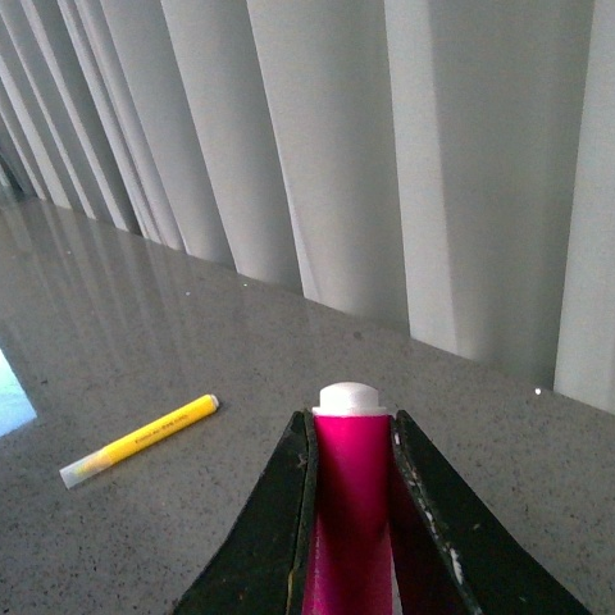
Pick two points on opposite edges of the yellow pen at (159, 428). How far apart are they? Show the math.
Physical size: about 13.5 cm
Opposite edges: (63, 479), (217, 398)
Size in the image = sqrt((217 - 63)^2 + (479 - 398)^2) = 174 px
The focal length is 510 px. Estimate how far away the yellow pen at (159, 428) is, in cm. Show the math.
Depth = focal length * physical size / size in the image = 510 * 13.5 / 174 = 39.6 cm
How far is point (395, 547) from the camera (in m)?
0.082
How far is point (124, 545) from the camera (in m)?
0.339
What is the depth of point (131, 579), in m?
0.315
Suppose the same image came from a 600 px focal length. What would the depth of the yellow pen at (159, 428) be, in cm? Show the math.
Depth = focal length * physical size / size in the image = 600 * 13.5 / 174 = 46.6 cm
